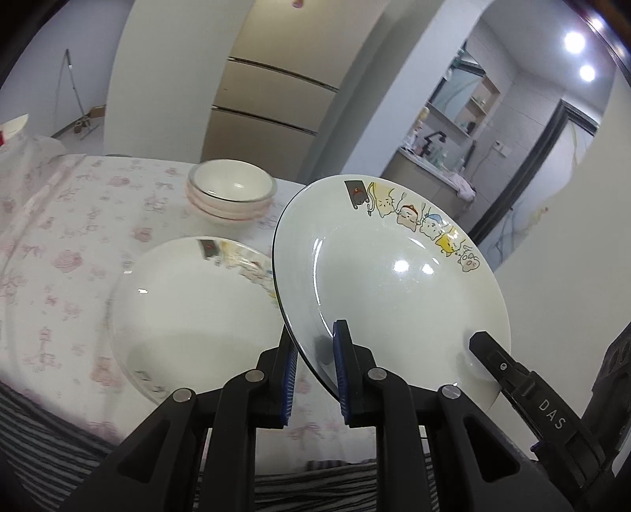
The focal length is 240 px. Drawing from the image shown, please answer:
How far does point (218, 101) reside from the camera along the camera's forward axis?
2.779 ft

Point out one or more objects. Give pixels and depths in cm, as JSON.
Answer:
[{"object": "fridge", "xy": [268, 102], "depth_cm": 90.4}, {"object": "washroom counter", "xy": [434, 173], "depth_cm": 139.3}]

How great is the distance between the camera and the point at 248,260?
0.29 metres

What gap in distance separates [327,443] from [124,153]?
206.0 cm

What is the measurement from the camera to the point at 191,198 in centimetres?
28.1

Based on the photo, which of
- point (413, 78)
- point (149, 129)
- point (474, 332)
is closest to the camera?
point (474, 332)

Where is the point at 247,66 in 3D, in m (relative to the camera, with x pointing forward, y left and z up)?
(0.748, 0.291, 0.860)

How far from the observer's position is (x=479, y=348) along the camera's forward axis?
14.4cm

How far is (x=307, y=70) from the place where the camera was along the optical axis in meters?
0.81

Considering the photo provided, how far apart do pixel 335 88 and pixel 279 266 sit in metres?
1.14

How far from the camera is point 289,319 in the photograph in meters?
0.10

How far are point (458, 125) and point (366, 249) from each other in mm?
2103

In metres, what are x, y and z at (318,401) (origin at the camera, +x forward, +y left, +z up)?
(0.238, -0.004, -0.150)

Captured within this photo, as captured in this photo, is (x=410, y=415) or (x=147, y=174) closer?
(x=410, y=415)

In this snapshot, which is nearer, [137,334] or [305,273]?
[305,273]

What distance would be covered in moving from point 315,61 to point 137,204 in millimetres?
971

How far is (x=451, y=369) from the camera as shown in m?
0.15

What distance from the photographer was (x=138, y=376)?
0.469ft
